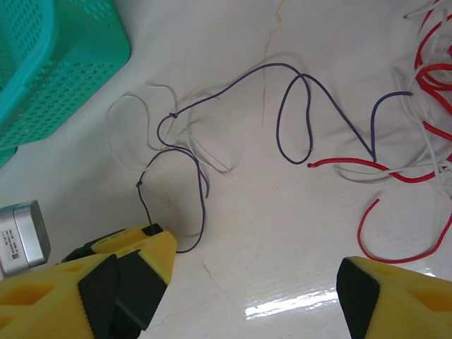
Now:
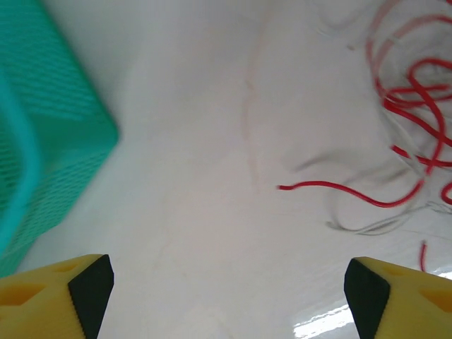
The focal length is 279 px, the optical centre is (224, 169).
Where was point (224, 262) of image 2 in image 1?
[213, 192]
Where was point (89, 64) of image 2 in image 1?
out of view
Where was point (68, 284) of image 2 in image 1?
on the gripper
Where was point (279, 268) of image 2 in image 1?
[267, 201]
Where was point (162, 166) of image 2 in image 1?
[169, 90]
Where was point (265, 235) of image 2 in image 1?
[260, 168]
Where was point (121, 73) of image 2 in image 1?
out of view
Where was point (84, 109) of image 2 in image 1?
[102, 12]
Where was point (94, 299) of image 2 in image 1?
on the gripper
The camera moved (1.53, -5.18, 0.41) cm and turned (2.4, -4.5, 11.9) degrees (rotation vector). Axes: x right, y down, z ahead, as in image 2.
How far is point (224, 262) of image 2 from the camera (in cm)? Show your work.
In image 1: (213, 192)
Lens distortion: small
Corrected for the turn = (213, 192) rotated by (-2.4, 4.5, -11.9) degrees = (241, 203)
Disparity in y = 203 - 262 = -59 px
Pixels from centre = 203 - 169 = 34 px
Depth = (focal length × move down - pixels from centre × move ahead) / disparity = (279 × (-5.18) - 34 × 0.41) / (-59) = (-1445.22 - 13.94) / (-59) = -1459.16 / (-59) = 24.7 cm
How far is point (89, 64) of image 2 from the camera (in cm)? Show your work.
In image 1: out of view, so can't triangulate
Depth by eye ≈ 30.5 cm
